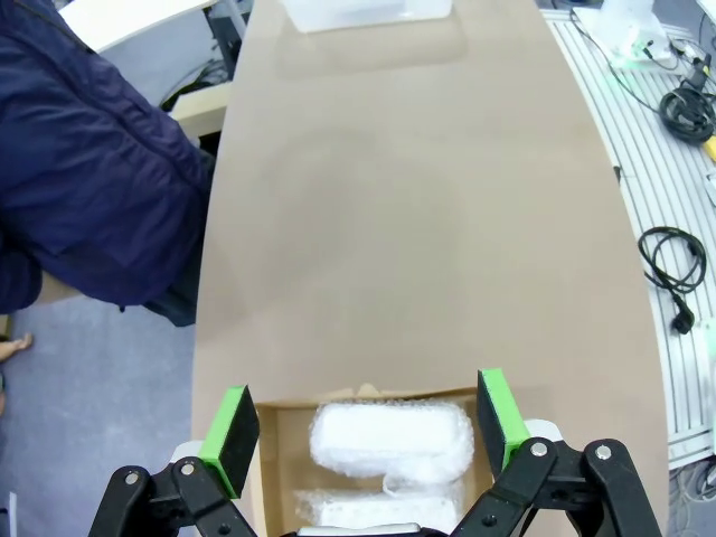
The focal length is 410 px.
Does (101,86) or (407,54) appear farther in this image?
(407,54)

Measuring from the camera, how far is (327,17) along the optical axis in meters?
0.628

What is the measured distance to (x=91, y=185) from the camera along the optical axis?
0.457 metres

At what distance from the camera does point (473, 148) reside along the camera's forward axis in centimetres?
54.1

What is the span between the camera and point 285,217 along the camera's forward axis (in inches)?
21.46

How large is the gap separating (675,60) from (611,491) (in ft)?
3.739

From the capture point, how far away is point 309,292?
1.655 feet

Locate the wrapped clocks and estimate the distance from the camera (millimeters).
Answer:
[391, 439], 356 millimeters

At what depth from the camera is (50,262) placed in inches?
18.53

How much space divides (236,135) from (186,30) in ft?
7.736

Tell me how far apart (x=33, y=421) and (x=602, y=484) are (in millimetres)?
2414

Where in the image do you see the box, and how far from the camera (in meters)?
(266, 470), 0.378 meters

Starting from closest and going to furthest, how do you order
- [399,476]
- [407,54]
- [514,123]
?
[399,476] → [514,123] → [407,54]

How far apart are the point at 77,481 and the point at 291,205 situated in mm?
1846

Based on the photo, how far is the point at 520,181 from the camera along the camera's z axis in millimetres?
515

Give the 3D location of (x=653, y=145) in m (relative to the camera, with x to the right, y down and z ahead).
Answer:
(0.598, -0.265, 0.650)

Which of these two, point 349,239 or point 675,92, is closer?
point 349,239

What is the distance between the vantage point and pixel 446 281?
1.590ft

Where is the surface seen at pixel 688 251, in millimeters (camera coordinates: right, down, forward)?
(599, -44, 572)
